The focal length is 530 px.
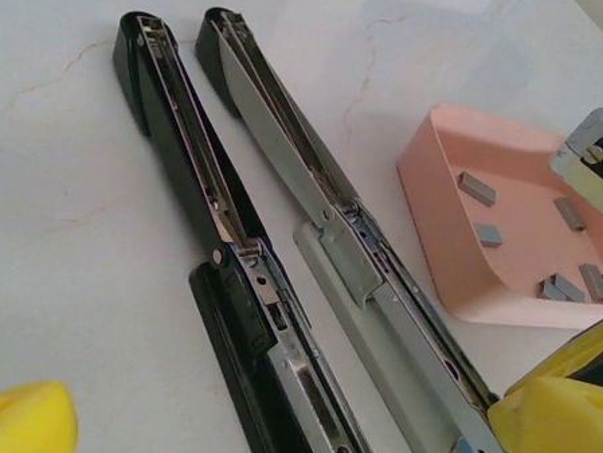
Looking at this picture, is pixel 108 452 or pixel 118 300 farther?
pixel 118 300

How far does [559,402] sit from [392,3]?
44.7cm

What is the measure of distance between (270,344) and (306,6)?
0.291 metres

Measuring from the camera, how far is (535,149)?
36.4 centimetres

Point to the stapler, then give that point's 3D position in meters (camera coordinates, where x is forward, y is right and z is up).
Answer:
[262, 277], at (0.211, -0.016, -0.020)

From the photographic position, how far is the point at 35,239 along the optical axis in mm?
204

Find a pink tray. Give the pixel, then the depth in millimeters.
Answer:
[438,203], 289 millimeters

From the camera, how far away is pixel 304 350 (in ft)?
0.657

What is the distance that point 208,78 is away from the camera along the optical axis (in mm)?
301

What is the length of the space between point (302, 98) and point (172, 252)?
148mm

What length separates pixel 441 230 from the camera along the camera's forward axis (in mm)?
286

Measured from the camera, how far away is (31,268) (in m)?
0.197

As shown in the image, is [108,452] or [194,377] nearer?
[108,452]

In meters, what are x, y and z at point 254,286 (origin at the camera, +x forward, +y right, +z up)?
(0.206, -0.018, -0.023)

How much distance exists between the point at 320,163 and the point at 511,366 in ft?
0.487

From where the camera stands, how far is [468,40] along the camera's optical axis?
0.495 m

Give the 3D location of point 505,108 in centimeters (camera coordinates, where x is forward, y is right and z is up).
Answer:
(45.2, 17.5, 10.1)

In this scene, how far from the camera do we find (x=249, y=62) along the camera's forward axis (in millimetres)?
283

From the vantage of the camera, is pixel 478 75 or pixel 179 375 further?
pixel 478 75
